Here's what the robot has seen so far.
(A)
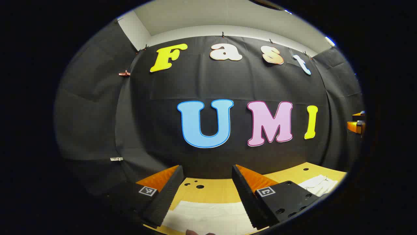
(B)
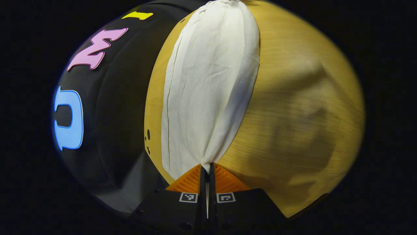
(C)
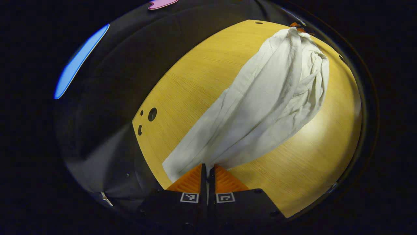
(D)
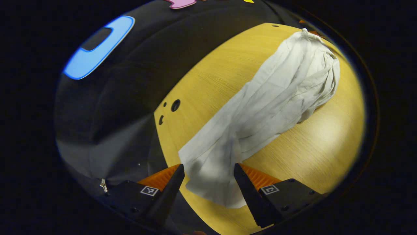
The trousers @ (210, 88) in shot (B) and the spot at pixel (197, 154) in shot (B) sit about 115 mm from each other.
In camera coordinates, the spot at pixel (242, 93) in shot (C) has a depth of 210 mm.
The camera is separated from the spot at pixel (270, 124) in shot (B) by 84 mm.
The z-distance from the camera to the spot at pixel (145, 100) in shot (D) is 419 mm.
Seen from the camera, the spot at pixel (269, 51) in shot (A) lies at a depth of 563 mm.
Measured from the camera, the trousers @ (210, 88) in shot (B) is 137 mm away.
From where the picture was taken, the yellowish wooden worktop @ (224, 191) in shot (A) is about 514 mm away.
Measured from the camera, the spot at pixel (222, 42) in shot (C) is 334 mm away.
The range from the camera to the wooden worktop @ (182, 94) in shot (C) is 327 mm.
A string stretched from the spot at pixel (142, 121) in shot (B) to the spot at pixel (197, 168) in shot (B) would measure 546 mm.
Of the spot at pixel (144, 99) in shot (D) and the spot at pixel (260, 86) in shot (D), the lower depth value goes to the spot at pixel (260, 86) in shot (D).
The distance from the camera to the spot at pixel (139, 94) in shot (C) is 372 mm.
